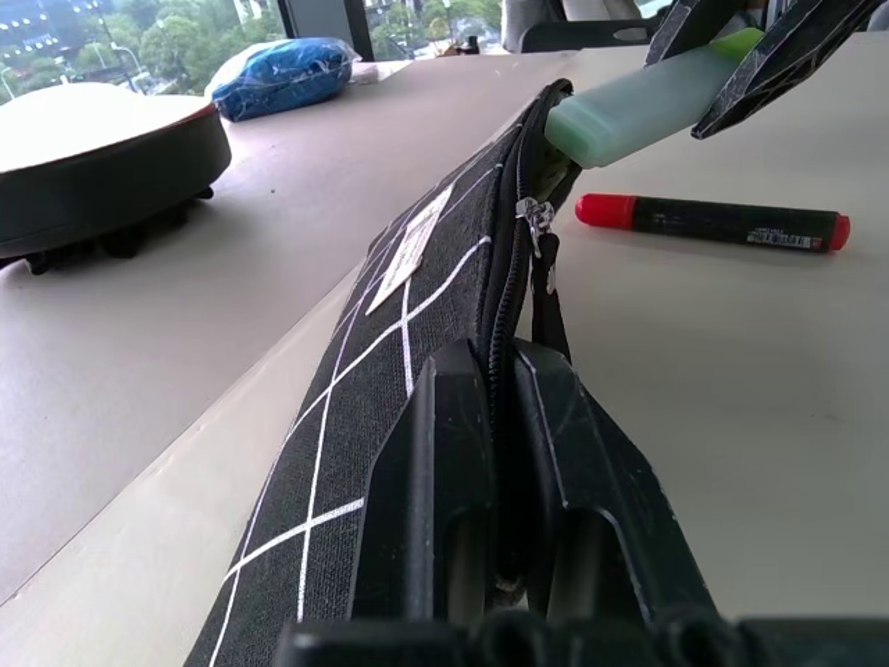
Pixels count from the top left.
Could a parallel gripper set to 32 mm close around the red marker? Write 1 for yes and 0 for no.
1
How far back from the lens is the red marker in mm? A rough figure will do.
258 mm
